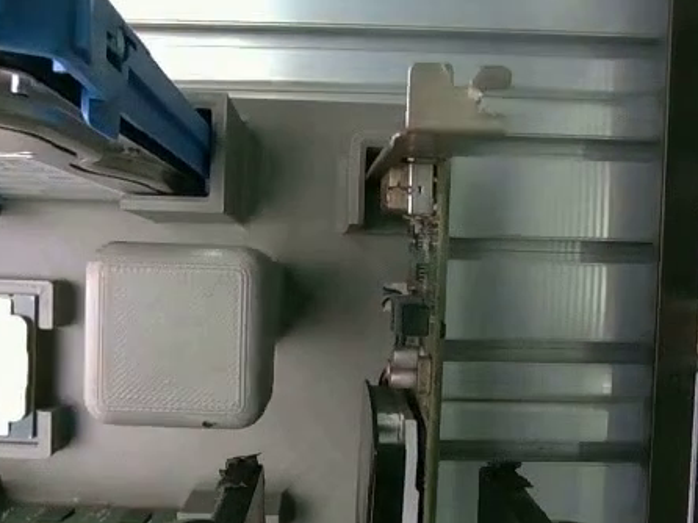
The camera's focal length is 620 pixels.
(1) Is a blue caddy visible? Answer yes or no.
Solution: Yes
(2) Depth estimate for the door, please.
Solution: I can't spot any door.
(3) Find the grey square block and give the pixel.
Solution: (176, 334)
